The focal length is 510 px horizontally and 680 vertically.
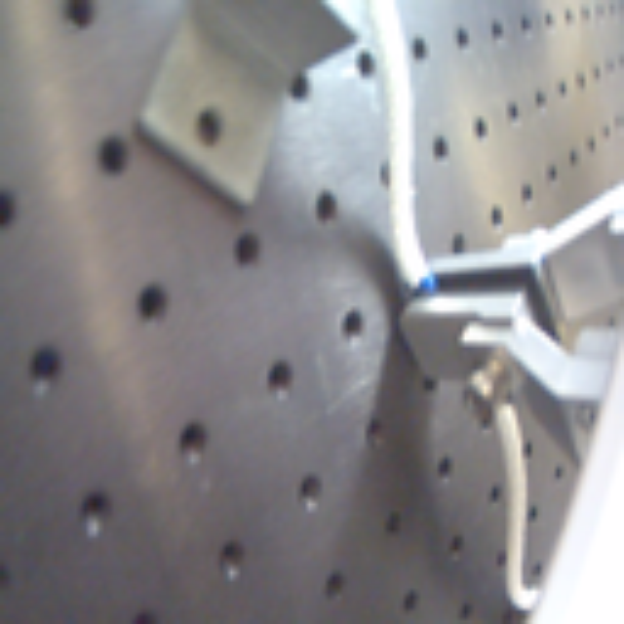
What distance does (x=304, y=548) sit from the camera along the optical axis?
13.0 centimetres

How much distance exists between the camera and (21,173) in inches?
3.39

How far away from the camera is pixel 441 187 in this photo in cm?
15.8

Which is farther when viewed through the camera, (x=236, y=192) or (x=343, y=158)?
(x=343, y=158)

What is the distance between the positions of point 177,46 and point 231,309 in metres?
0.046

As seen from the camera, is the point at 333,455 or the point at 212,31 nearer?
the point at 212,31

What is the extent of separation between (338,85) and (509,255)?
0.183 ft

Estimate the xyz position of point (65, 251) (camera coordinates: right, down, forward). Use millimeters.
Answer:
(-49, -10, 92)

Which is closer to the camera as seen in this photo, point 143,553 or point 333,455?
point 143,553

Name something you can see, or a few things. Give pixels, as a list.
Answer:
- cable (402,173)

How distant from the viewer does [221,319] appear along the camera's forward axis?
11.4cm

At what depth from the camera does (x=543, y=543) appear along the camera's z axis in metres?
0.212

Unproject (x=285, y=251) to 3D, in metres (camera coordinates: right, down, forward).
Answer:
(-0.008, -0.012, 0.124)

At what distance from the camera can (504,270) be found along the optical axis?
0.116m

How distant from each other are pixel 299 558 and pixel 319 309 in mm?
49

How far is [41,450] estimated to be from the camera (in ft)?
0.295

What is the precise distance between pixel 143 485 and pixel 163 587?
1.9cm

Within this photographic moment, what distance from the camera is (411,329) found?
0.137 metres
